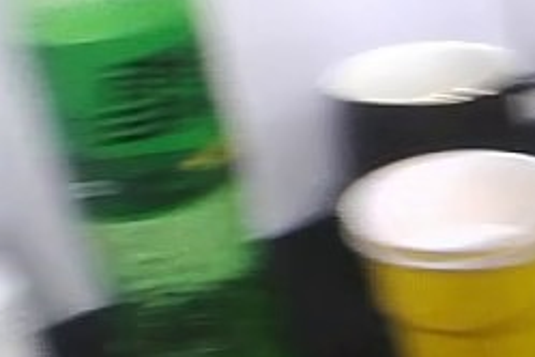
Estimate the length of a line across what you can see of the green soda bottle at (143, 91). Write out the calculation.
Real span ≈ 4.5 cm
Edge pixels: (57, 115), (206, 74)
Span in the image = √((206 - 57)² + (115 - 74)²) = 155 px
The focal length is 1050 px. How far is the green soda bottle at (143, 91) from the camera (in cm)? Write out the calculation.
Depth = focal length × real span / span in the image = 1050 × 4.5 / 155 = 30.5 cm
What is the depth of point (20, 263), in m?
0.444
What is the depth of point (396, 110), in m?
0.426
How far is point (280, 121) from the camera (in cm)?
51.0
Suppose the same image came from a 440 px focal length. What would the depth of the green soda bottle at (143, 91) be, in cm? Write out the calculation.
Depth = focal length × real span / span in the image = 440 × 4.5 / 155 = 12.8 cm
